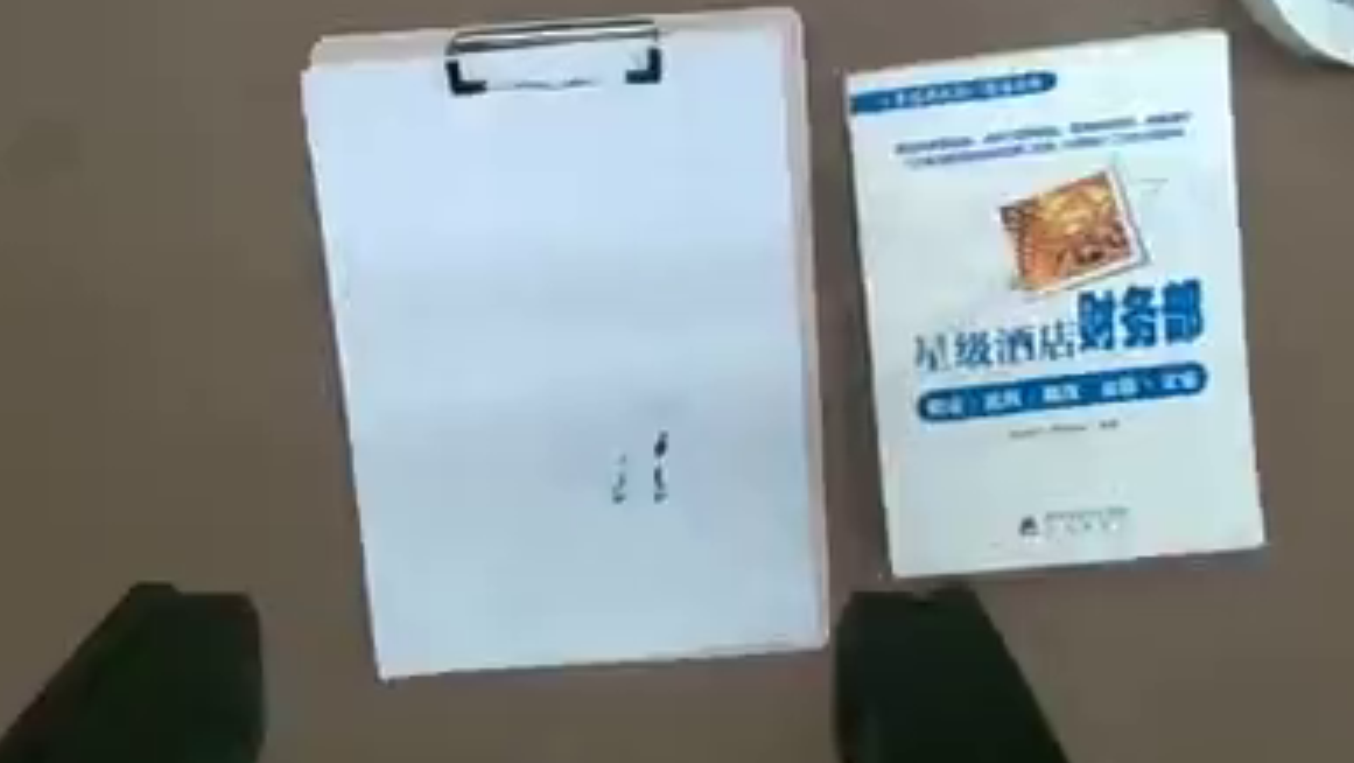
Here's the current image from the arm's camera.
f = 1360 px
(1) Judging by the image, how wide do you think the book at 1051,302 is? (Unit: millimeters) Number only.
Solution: 171
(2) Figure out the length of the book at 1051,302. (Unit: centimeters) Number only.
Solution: 24.4
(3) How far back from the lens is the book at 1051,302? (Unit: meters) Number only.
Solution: 0.613
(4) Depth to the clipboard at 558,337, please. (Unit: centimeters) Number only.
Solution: 62.8
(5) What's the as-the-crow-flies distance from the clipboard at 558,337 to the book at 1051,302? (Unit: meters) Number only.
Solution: 0.226
